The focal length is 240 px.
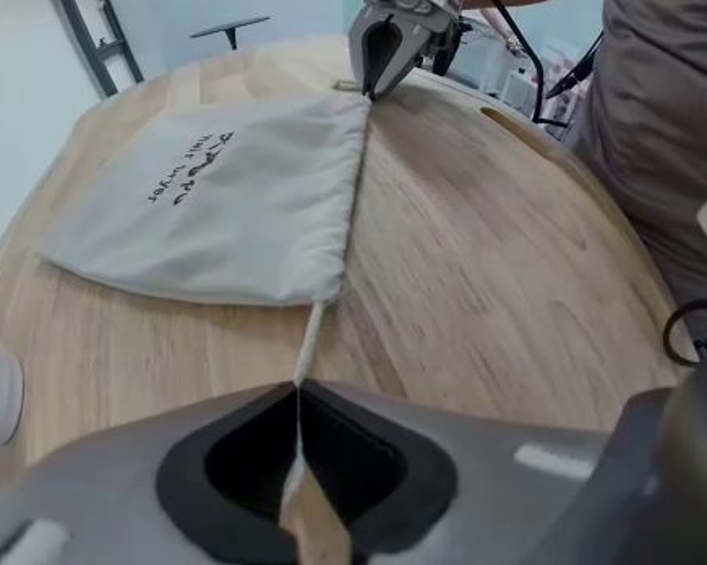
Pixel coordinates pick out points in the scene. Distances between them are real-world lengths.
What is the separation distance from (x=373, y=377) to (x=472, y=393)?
2.00 inches

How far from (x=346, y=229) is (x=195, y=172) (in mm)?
146

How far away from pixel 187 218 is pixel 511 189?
0.266 m

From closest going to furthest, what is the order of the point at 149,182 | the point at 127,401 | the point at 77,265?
the point at 127,401 < the point at 77,265 < the point at 149,182

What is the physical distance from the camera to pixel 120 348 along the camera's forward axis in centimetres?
10.3

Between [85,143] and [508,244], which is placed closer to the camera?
[508,244]

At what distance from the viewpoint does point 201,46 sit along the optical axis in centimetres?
163.2

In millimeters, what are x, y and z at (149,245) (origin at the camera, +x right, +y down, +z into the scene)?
(-144, -25, 134)

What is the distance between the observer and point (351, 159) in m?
0.188

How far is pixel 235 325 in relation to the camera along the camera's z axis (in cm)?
12.1

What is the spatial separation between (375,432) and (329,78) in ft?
1.405

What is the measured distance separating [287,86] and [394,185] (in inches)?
10.44

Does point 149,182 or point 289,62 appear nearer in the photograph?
point 149,182

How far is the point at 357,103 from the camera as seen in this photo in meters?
0.246

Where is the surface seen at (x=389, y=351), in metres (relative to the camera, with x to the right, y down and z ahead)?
(0.019, 0.034, 0.124)

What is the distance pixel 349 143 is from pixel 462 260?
138 millimetres

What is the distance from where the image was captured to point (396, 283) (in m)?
0.143

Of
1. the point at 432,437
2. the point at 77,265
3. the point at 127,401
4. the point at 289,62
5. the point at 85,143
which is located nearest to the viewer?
the point at 432,437

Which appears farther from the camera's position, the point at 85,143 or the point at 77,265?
the point at 85,143

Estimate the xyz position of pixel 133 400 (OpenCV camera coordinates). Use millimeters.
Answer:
(-113, 68, 92)

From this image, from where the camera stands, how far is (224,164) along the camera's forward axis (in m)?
0.168

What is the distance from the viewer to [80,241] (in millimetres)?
132

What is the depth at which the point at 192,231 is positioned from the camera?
0.141 meters
